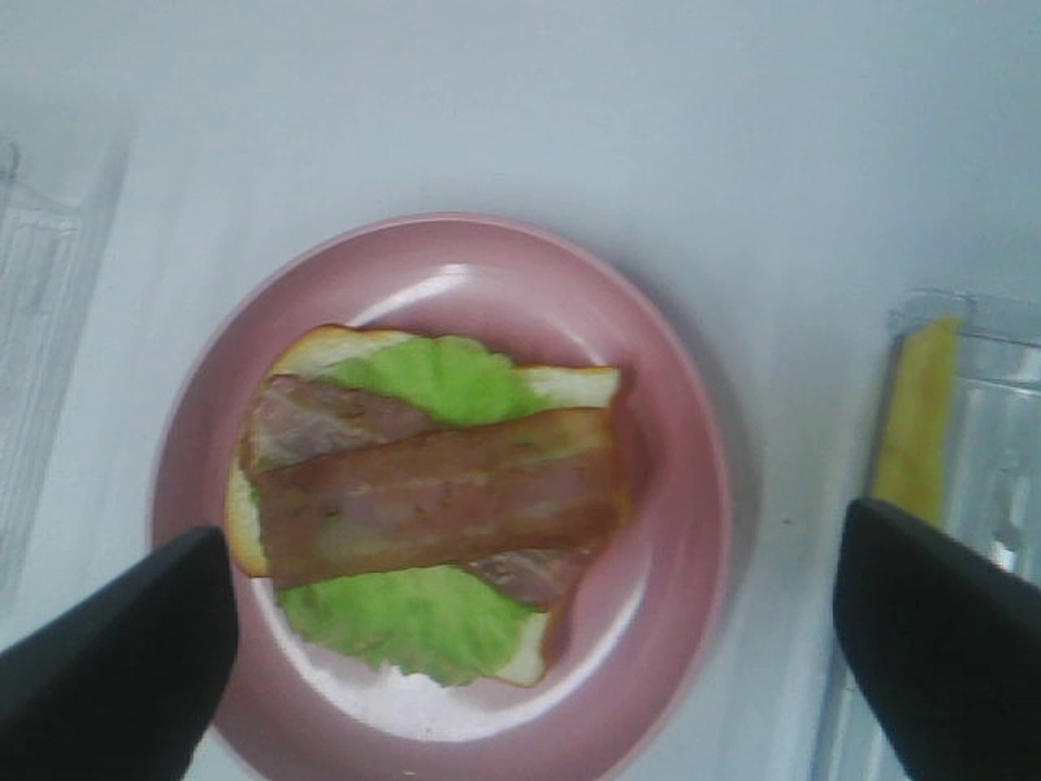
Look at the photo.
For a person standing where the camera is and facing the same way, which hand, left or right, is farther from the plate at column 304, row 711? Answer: right
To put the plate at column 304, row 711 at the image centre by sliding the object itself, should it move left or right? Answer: right
